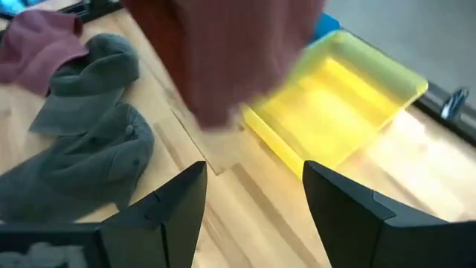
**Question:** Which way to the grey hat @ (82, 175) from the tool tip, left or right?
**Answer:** Left, judging by the image.

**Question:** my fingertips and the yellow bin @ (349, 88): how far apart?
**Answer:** 0.426 meters, roughly.

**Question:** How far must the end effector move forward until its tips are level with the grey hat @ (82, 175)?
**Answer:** 0.206 meters ahead.

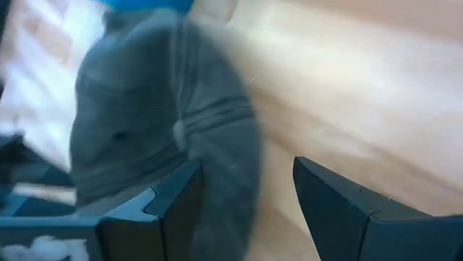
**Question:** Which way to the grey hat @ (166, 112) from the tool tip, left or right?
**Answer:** Left, judging by the image.

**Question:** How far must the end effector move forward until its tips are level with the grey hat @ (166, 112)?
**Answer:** 0.073 meters ahead.

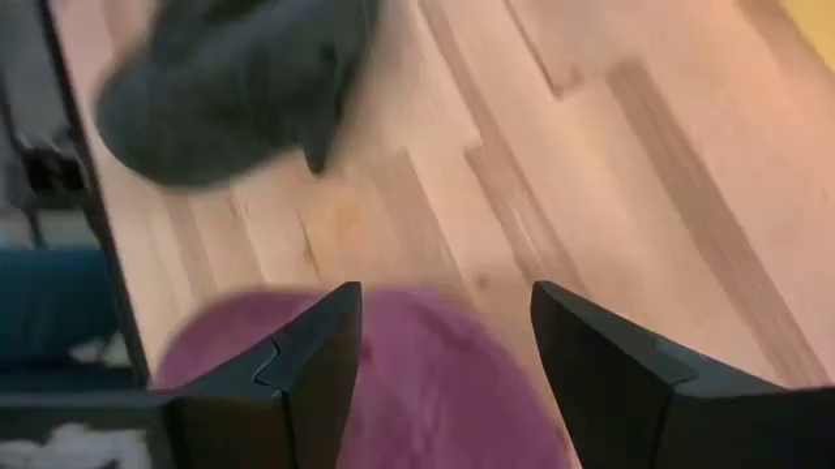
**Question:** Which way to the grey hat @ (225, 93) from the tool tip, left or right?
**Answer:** Left, judging by the image.

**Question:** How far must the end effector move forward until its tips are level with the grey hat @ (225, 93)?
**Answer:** 0.170 meters ahead.

